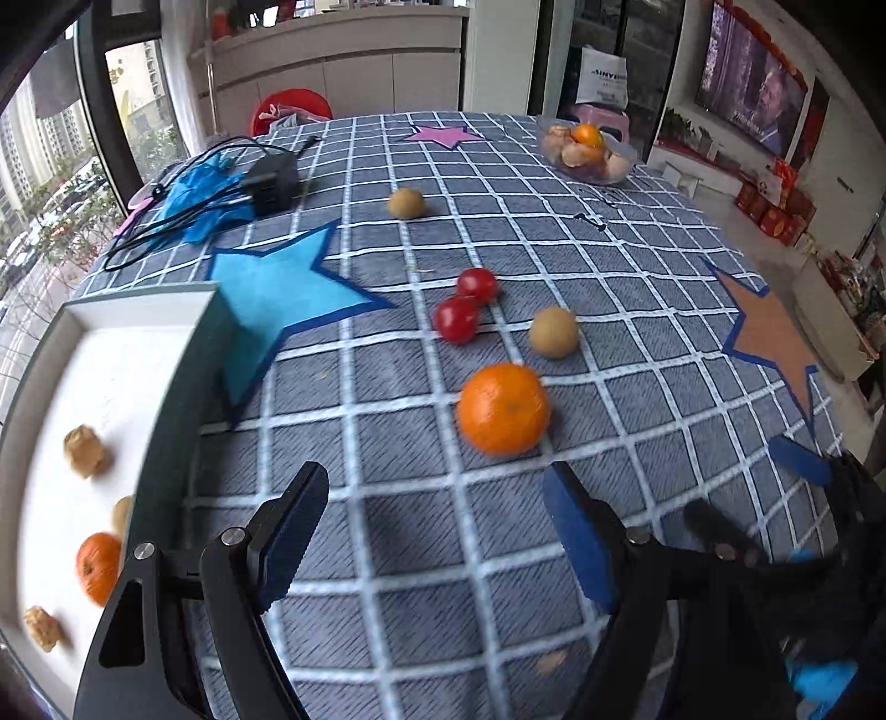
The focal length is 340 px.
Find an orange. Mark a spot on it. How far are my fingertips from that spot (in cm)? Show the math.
Where the fingertips would meet: pixel (434, 467), depth ≈ 13.1 cm
Orange: pixel (503, 414), depth ≈ 12.2 cm
Ahead = object depth - fingertip depth = 12.2 - 13.1 = -0.9 cm
Right of the fingertips ≈ 2.5 cm
Down from the fingertips ≈ -2.2 cm
Straight-line distance = sqrt(ahead^2 + right^2 + down^2) = sqrt((-0.9)^2 + 2.5^2 + (-2.2)^2) = 3.4 cm
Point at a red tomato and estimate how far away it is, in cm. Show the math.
Location: (457, 316)
Opposite edges: (453, 343), (458, 296)
Apparent span = sqrt((458 - 453)^2 + (343 - 296)^2) = 47 px
Physical span ≈ 2.4 cm
Distance from the camera = focal length * physical span / apparent span = 340 * 2.4 / 47 = 17.4 cm
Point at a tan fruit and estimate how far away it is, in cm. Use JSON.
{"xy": [555, 328], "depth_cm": 15.7}
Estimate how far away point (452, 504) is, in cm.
13.1
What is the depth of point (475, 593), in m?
0.111
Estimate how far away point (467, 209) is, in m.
0.247
